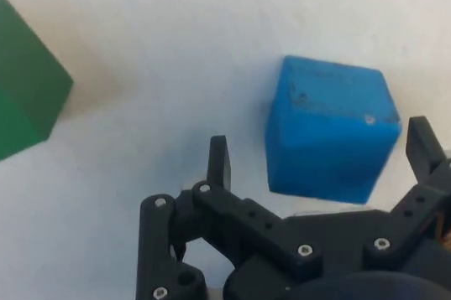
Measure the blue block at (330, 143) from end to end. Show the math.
Real size ~ 6.7 cm
Edges: (322, 198), (344, 64)
Apparent size = sqrt((344 - 322)**2 + (198 - 64)**2) = 136 px
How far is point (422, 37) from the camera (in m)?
0.247
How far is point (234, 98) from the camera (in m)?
0.270
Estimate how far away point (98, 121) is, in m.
0.279
